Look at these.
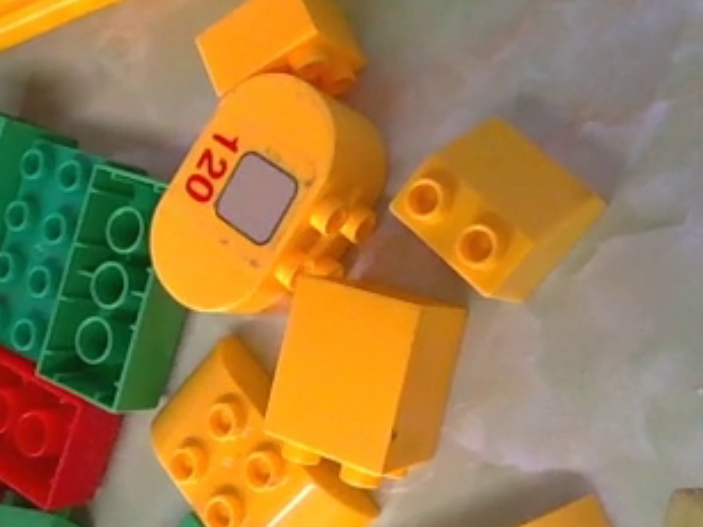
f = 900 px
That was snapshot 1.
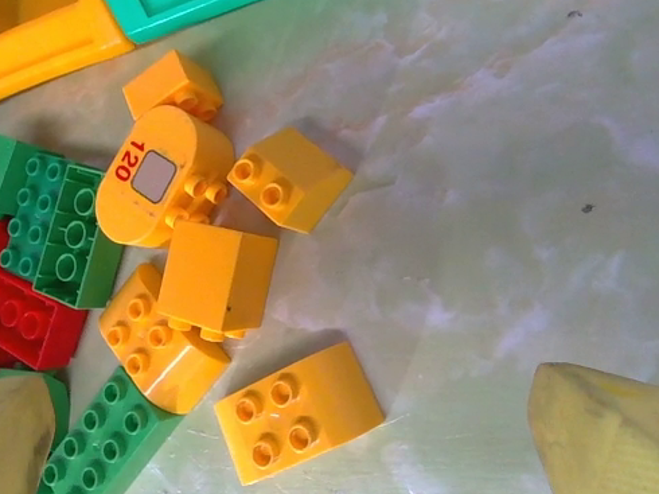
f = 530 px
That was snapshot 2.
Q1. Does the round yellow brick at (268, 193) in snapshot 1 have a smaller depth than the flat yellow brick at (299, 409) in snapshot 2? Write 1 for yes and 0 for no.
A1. 0

